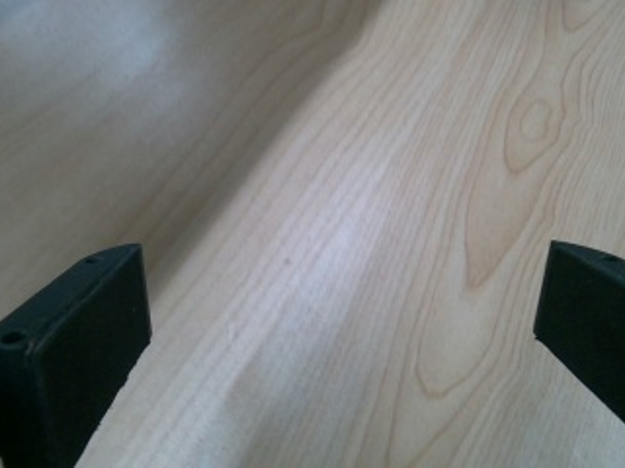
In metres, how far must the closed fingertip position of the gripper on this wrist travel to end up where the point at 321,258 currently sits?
0.08

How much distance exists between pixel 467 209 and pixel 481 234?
1.4cm

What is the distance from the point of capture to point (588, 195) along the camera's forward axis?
21.4cm

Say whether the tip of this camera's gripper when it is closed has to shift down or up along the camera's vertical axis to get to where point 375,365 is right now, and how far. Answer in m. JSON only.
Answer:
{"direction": "down", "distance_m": 0.046}

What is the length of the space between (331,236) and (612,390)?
0.13 metres

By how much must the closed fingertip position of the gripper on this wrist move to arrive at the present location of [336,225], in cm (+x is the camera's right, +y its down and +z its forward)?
(0.7, -1.2, 8.9)

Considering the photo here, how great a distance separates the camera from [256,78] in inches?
9.76

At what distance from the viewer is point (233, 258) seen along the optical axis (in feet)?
0.64

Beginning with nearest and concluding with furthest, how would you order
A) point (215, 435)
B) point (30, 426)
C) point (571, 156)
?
point (30, 426), point (215, 435), point (571, 156)

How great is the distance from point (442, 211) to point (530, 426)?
0.319 ft

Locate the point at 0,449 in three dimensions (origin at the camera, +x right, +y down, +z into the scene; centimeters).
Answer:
(-4.5, 3.1, 5.9)

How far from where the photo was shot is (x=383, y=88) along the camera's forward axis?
246mm

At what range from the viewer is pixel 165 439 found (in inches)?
6.32

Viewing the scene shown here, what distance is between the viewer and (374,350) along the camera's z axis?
176 millimetres

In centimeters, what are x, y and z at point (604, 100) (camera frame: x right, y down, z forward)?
(16.4, -7.5, 24.4)

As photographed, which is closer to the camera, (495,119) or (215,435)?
(215,435)

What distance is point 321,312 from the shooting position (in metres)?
0.18

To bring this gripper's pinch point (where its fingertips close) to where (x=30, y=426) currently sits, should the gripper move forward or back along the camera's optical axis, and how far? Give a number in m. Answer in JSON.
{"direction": "back", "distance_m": 0.054}

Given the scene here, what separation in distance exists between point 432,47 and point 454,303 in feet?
0.53

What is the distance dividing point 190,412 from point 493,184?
0.18 metres

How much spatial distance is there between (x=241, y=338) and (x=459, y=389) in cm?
9.1

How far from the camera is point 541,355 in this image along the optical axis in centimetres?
17.8

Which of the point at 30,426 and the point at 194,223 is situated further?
the point at 194,223

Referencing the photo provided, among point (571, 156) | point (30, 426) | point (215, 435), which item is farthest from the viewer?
point (571, 156)

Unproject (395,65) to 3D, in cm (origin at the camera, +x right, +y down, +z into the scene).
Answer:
(4.9, -10.1, 25.4)

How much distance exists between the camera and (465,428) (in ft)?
0.54
